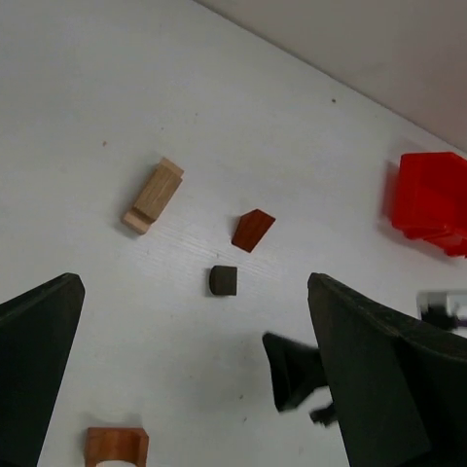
1. In the camera image, which side of the hand is the reddish-brown arch block seen at (254, 224) on: right or left?
A) right
B) left
A)
2. Measured from the camera's view, what's the offset of the reddish-brown arch block seen at (254, 224) from the dark brown block seen at (223, 276) in left/right, up/down and forward/back?
A) 3.9 cm right, 6.4 cm down and 1.6 cm forward
B) 3.9 cm right, 6.4 cm up and 1.6 cm forward
C) 3.9 cm left, 6.4 cm up and 1.6 cm forward
D) 3.9 cm left, 6.4 cm down and 1.6 cm forward
B)
